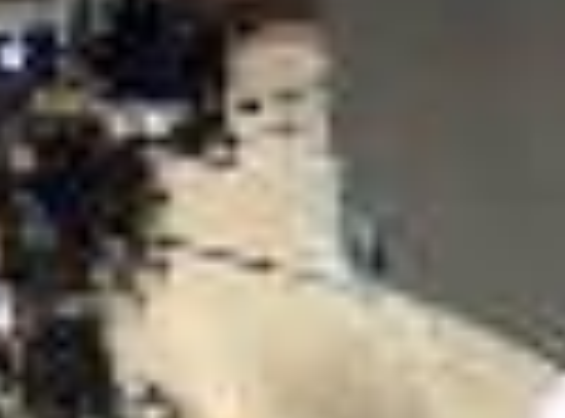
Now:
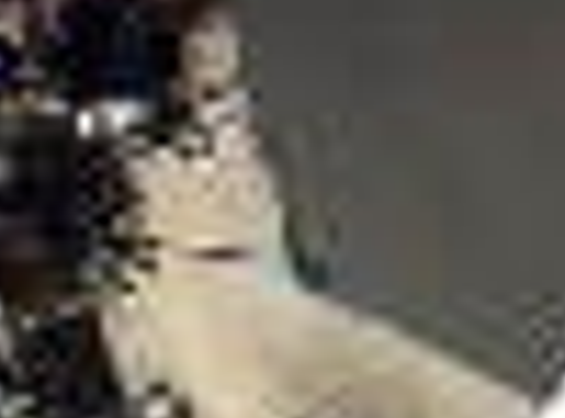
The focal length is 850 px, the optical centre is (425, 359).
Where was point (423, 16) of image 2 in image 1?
[517, 18]
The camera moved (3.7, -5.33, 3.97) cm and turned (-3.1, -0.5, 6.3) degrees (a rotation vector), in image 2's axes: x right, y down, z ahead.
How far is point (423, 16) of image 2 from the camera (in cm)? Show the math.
In image 1: (517, 18)
Lens distortion: too large to triangulate
Estimated depth ≈ 44.8 cm
